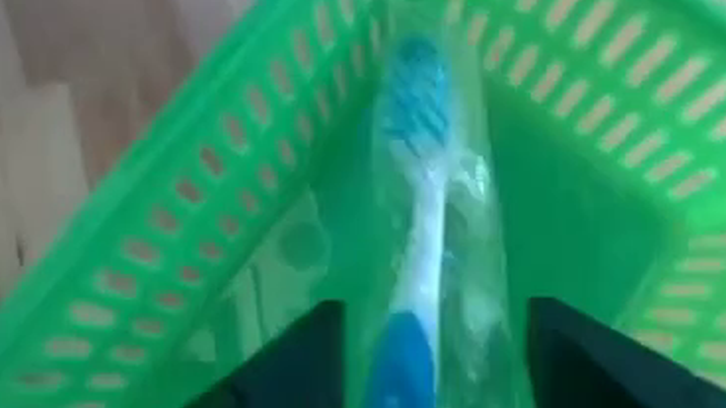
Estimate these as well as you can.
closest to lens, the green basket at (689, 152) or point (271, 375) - point (271, 375)
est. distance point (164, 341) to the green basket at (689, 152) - 126 millimeters
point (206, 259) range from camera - 142 millimeters
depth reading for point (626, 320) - 152 millimeters
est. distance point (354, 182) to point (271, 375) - 88 millimeters
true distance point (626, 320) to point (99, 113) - 140 millimeters
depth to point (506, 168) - 160 millimeters
